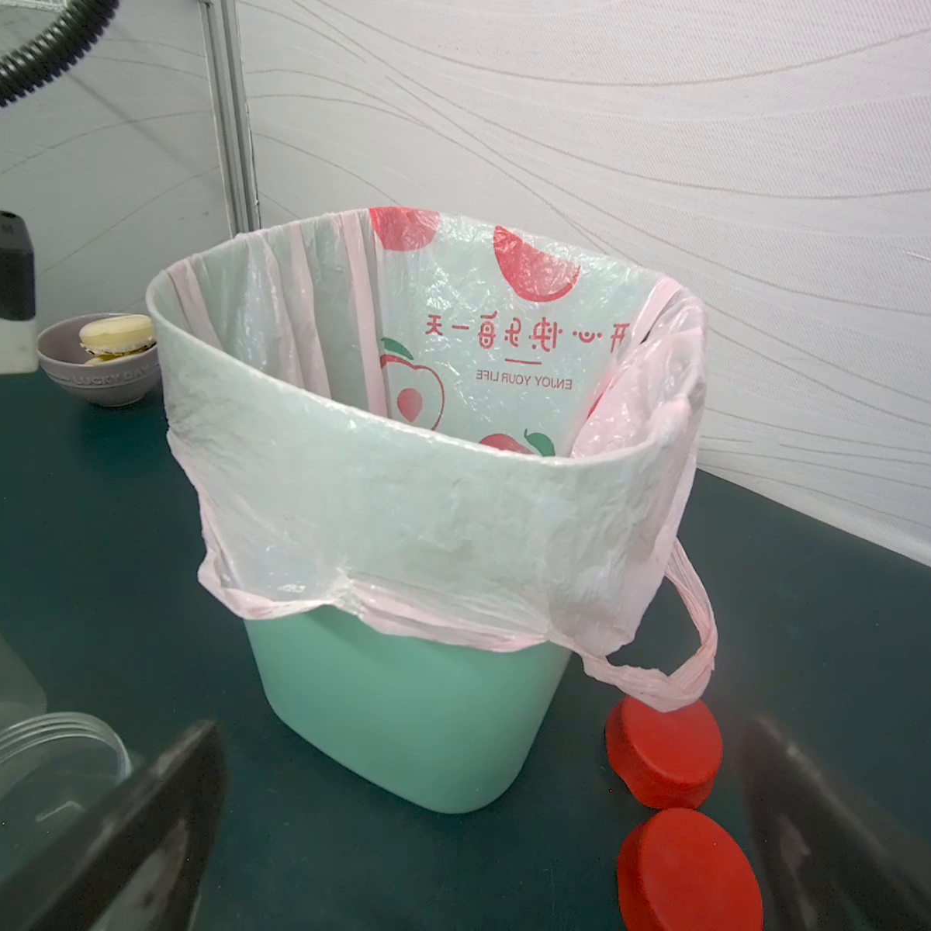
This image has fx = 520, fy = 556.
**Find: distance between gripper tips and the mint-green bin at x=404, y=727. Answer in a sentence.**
The mint-green bin at x=404, y=727 is located 19.2 centimeters from the end effector's fingertips.

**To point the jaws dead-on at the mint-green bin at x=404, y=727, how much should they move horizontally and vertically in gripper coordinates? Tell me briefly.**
You'd move 3.7 centimeters to the left and 14.7 centimeters down.

